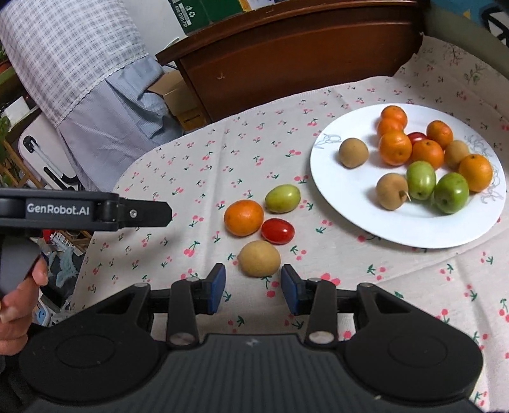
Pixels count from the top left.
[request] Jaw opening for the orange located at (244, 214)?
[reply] 3.4 cm
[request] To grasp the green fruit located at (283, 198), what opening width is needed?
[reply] 3.1 cm
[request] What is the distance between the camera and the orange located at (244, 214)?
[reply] 19.5 cm
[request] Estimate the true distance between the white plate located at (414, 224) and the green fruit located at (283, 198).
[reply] 11.0 cm
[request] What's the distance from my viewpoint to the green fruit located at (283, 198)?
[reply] 20.1 cm
